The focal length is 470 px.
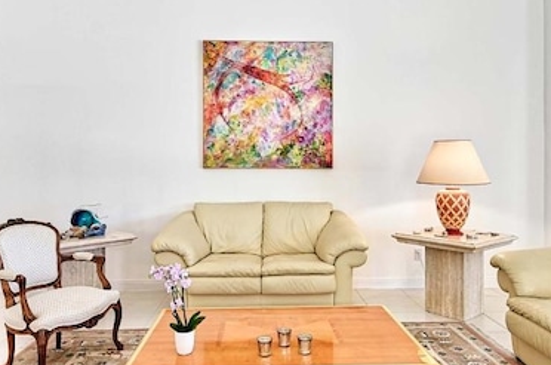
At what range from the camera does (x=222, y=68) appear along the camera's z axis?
14.6 ft

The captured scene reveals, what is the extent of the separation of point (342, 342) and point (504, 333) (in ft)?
5.64

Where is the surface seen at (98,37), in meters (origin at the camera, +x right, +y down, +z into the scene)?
(-1.69, -1.38, 4.40)

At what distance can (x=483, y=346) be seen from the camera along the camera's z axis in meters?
3.22

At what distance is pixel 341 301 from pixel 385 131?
70.8 inches

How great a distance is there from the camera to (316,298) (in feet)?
11.8

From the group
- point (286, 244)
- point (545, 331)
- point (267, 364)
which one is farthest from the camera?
point (286, 244)

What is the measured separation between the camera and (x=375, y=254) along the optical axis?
15.3ft

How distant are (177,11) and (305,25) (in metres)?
1.24

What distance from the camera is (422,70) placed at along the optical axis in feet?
15.2

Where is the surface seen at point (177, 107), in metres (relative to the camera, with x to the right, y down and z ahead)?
(-0.95, -0.72, 4.46)

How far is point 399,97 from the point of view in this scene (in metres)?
4.62

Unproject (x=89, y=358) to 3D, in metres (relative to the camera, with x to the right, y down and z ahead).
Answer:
(-1.16, 1.09, 2.92)

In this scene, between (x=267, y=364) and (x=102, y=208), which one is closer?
(x=267, y=364)

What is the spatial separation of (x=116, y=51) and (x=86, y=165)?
112 cm

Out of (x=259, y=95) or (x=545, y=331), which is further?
(x=259, y=95)

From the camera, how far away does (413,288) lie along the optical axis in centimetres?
464

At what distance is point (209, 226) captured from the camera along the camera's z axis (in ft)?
13.6

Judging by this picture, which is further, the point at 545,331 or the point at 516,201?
the point at 516,201

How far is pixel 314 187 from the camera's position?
4.59 m

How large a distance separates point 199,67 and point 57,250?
2161 mm

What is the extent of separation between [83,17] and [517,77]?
4199 millimetres

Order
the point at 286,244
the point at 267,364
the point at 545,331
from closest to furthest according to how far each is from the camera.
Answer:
1. the point at 267,364
2. the point at 545,331
3. the point at 286,244
